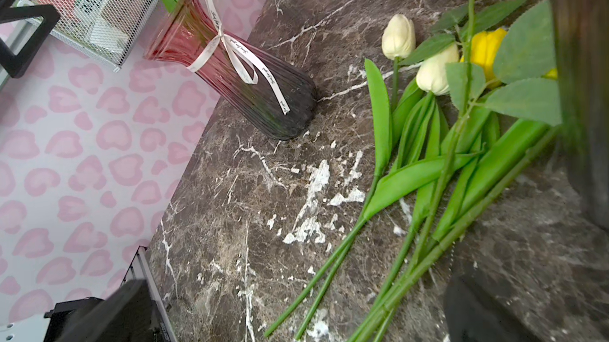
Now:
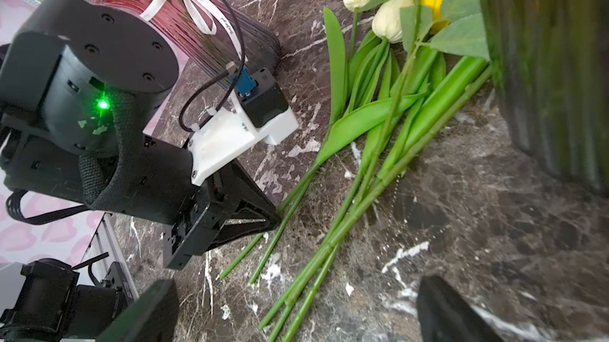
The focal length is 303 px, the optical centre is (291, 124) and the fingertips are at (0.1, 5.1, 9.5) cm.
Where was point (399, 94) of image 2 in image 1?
[453, 152]
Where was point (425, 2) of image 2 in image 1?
[475, 60]
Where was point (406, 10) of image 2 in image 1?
[452, 66]
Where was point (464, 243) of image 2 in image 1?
[537, 320]
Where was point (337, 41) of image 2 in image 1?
[380, 90]
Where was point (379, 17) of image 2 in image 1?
[423, 71]
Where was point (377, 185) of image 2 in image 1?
[434, 248]
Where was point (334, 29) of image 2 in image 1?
[376, 77]
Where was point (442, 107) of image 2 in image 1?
[501, 169]
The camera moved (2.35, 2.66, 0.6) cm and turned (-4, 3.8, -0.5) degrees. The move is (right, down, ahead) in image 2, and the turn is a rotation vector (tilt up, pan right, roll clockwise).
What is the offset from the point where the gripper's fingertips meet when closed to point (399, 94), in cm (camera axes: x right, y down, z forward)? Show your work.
Same point in image 1: (453, 152)
Lens distortion: small, but non-square pixels can throw off triangulation
Depth by eye ≈ 23.8 cm
Right of the camera ≈ 8.5 cm
Down from the camera ≈ -2.2 cm
Offset = (right, down, depth) − fingertips = (8.5, -2.2, 23.8) − (0.1, 5.1, 9.5) = (8.4, -7.3, 14.3) cm
Between the fingers? no
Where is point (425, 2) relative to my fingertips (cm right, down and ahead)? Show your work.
Same point in image 1: (475, 60)
Lens distortion: small, but non-square pixels can throw off triangulation
Depth by eye ≈ 24.2 cm
Right of the camera ≈ 10.7 cm
Down from the camera ≈ -9.1 cm
Offset = (right, down, depth) − fingertips = (10.7, -9.1, 24.2) − (0.1, 5.1, 9.5) = (10.6, -14.2, 14.7) cm
Between the fingers? no
